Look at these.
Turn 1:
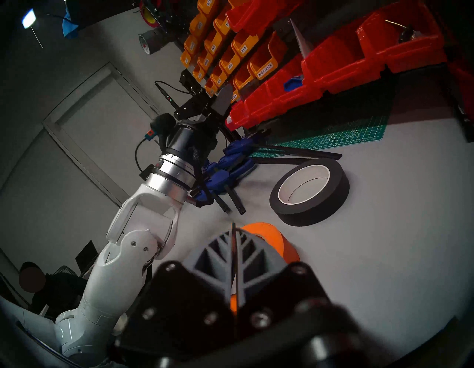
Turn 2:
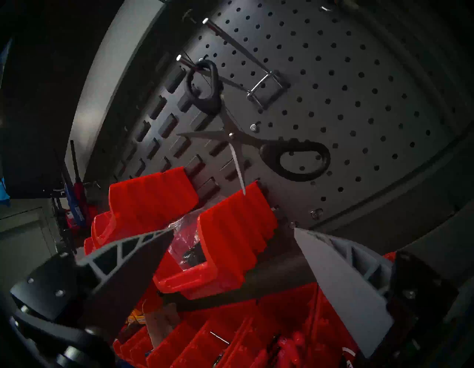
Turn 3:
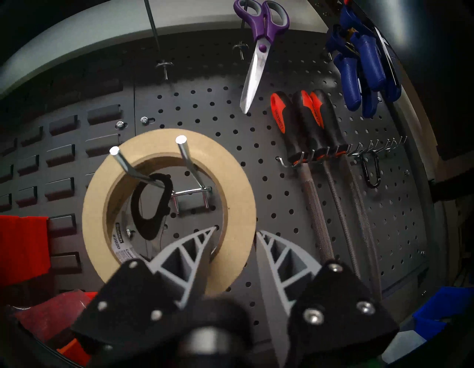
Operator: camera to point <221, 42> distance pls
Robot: 292mm
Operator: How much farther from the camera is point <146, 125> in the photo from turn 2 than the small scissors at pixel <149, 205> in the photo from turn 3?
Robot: 163mm
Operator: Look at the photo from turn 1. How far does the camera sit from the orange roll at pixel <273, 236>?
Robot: 191mm
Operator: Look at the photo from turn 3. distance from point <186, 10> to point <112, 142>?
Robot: 508mm
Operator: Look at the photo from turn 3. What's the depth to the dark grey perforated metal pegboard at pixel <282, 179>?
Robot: 247mm
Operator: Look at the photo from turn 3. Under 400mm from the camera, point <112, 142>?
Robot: Yes
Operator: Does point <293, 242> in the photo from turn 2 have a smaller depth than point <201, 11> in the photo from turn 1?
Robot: Yes
